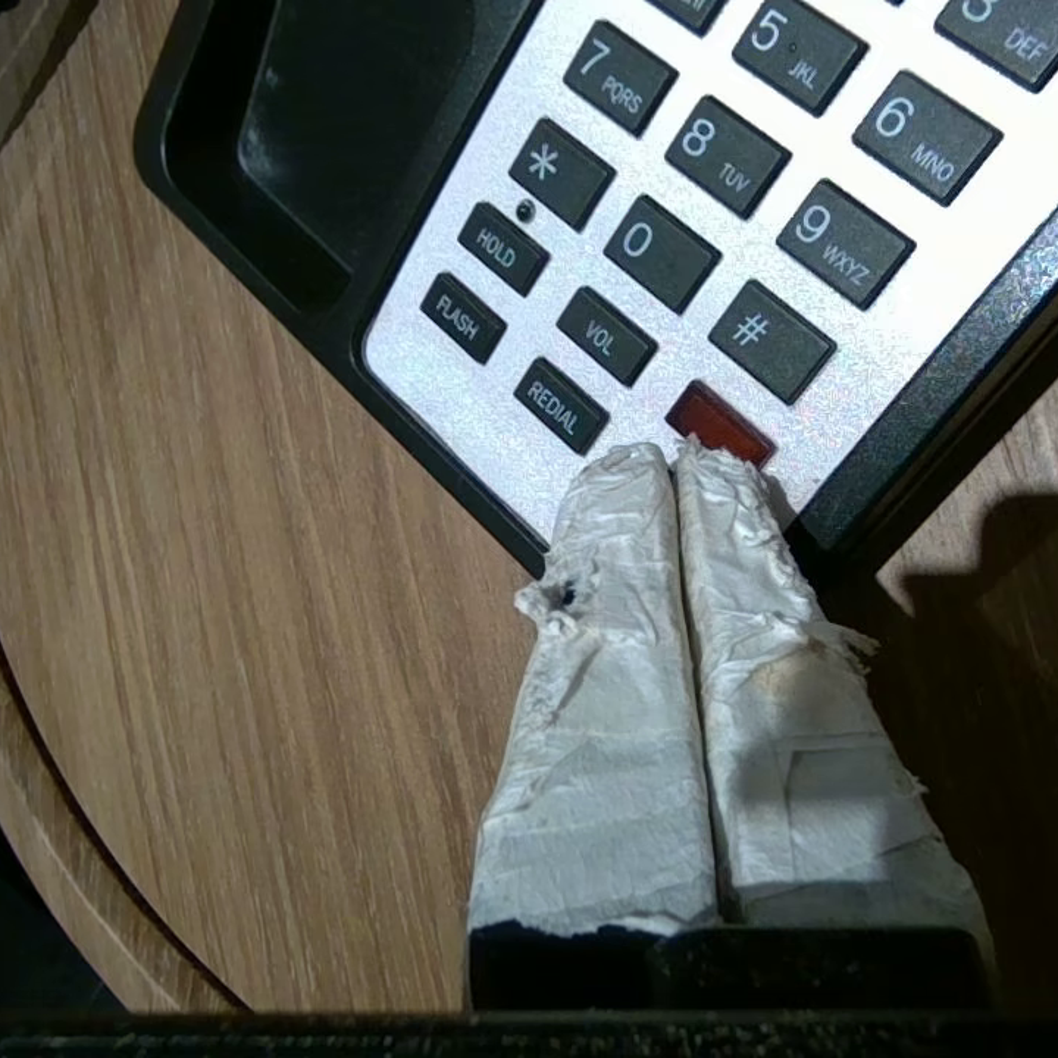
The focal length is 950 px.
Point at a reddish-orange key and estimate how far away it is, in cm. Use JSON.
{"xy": [719, 419], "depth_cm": 13.6}
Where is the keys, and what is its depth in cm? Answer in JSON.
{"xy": [657, 250], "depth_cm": 13.8}
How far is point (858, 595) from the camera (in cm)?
15.9
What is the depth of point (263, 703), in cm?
21.3
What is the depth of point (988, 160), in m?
0.117
